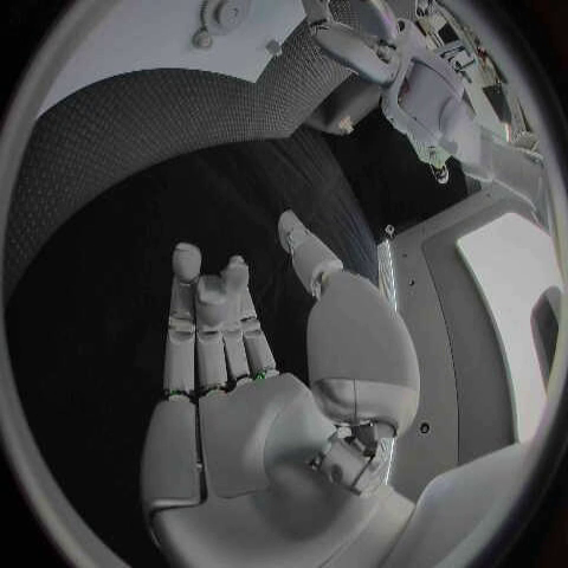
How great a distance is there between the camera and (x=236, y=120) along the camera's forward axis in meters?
0.299

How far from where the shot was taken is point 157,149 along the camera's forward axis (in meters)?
0.192

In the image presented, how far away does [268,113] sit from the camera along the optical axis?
36.2 centimetres

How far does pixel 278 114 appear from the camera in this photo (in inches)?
15.92

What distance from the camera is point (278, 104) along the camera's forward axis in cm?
35.3
